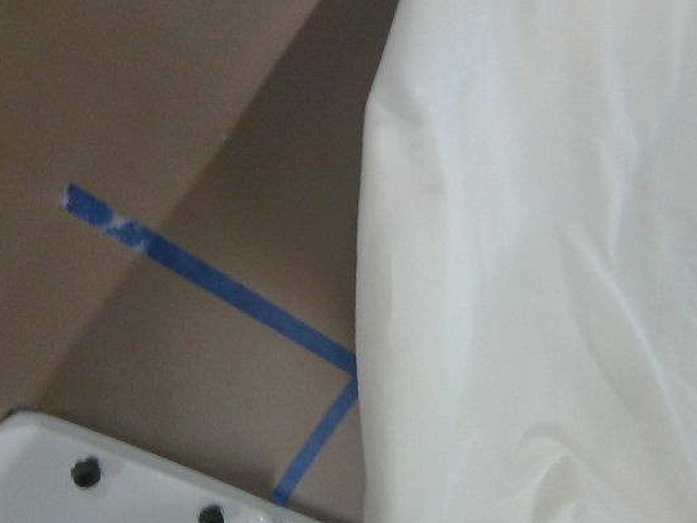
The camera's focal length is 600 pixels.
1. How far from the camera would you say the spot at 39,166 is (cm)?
That's 22.0 centimetres.
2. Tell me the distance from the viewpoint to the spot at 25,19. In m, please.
Roughly 0.209 metres.
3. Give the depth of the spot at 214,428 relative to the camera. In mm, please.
Its depth is about 270 millimetres.
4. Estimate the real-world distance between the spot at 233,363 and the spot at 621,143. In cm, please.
Straight line: 22.9 centimetres.
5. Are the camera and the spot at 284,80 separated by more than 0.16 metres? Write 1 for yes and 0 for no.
1
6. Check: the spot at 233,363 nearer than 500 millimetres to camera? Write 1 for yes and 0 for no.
1
